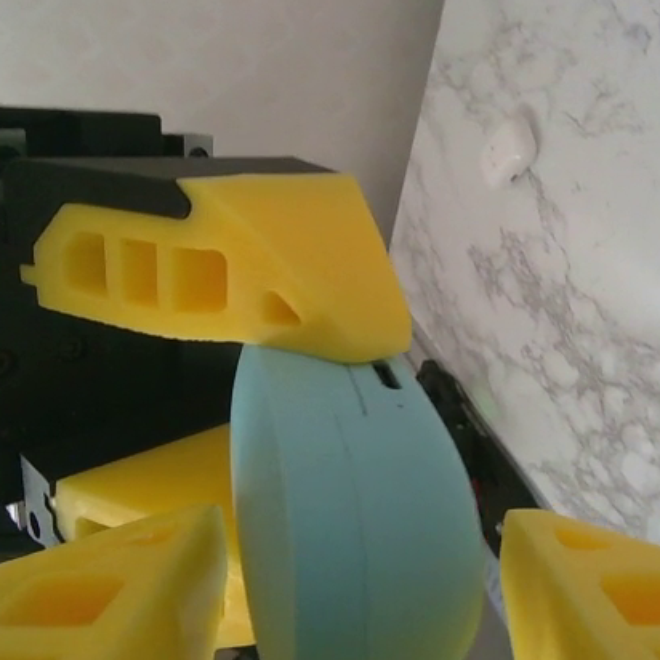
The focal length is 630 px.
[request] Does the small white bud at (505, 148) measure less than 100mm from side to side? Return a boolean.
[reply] true
